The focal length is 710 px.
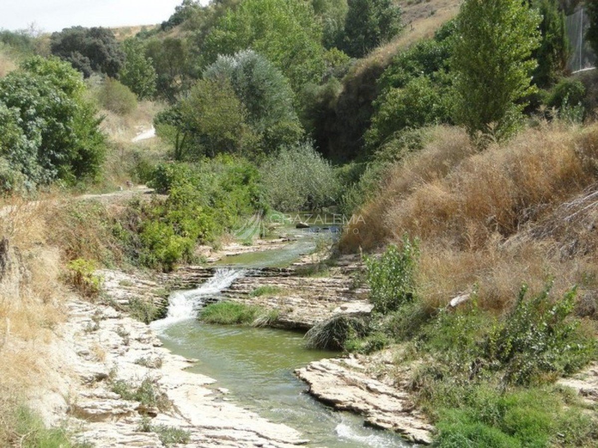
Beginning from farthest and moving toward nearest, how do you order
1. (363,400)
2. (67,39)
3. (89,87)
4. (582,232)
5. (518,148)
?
1. (67,39)
2. (89,87)
3. (518,148)
4. (582,232)
5. (363,400)

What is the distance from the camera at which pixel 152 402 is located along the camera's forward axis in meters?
8.63

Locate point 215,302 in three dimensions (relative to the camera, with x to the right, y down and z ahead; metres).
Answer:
(-1.72, 1.61, 14.45)

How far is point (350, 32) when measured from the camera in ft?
173

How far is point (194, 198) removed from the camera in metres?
20.3

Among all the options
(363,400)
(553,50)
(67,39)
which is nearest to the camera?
(363,400)

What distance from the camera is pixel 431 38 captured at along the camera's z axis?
33594 millimetres

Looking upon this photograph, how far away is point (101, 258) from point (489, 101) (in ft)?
32.8

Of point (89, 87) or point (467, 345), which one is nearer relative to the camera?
point (467, 345)

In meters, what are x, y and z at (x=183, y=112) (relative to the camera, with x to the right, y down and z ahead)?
(-5.59, -5.38, 34.06)

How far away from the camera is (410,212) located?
14.9 metres

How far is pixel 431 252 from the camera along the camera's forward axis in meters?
12.8

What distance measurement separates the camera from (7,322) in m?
8.84

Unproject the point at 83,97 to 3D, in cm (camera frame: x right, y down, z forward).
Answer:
(-784, -463, 2573)

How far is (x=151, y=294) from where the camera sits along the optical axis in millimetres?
14758

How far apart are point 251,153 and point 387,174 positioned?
1599 centimetres

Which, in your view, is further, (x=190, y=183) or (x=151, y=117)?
(x=151, y=117)

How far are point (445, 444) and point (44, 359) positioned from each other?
4905mm

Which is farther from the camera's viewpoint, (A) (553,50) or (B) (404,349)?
(A) (553,50)

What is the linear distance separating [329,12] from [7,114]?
5219 cm

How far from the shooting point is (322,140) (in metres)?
39.8

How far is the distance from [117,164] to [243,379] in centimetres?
1888

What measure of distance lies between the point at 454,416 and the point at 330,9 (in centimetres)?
6285
